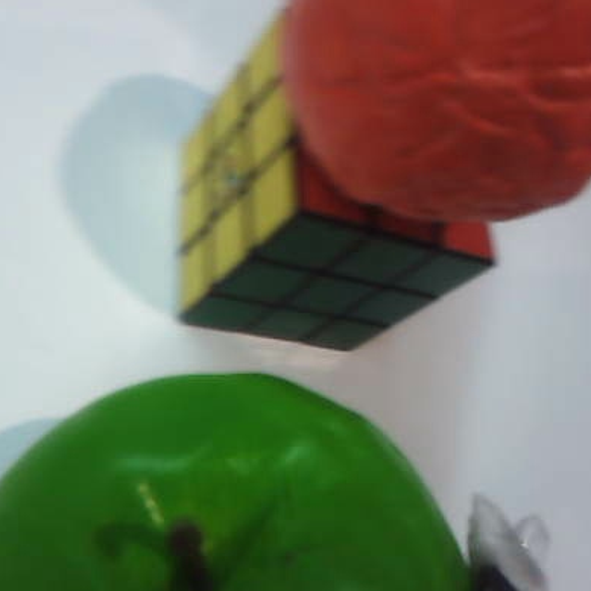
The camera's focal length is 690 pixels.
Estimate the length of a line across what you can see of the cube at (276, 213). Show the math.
True span ≈ 7.4 cm
Edges: (194, 131), (388, 326)
Apparent span = sqrt((388 - 194)^2 + (326 - 131)^2) = 275 px
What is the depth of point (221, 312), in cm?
17.2
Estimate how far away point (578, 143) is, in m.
0.104
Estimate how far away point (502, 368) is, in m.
0.236
